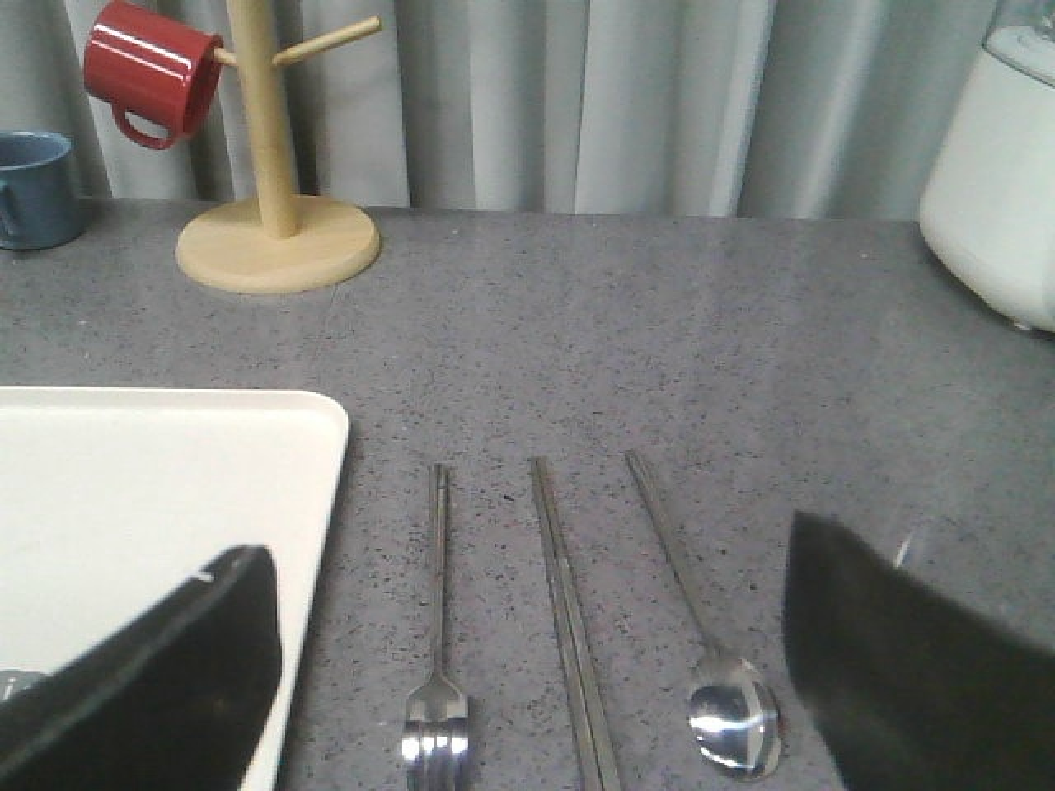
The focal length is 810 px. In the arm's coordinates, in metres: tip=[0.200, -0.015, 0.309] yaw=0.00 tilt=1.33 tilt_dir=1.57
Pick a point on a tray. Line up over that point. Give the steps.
Tray: at (159, 496)
Where the gripper would land: below the picture
Offset right in the picture ~ -0.184 m
Offset up in the picture ~ 0.222 m
Picture right, in the arm's axes = (cos(yaw), sin(yaw)) = (cos(0.00), sin(0.00)) = (1.000, 0.000)
Picture up, in the arm's axes = (-sin(yaw), cos(yaw)) = (0.000, 1.000)
Move = offset right * picture right + offset up * picture up = -0.184 * (1.000, 0.000) + 0.222 * (0.000, 1.000) = (-0.184, 0.222) m
Goal = tip + move = (0.200, -0.015) + (-0.184, 0.222) = (0.016, 0.207) m
Distance to move = sqrt((-0.184)**2 + 0.222**2) = 0.288 m
Already lined up (within 0.02 m)? 0.288 >= 0.02, so no
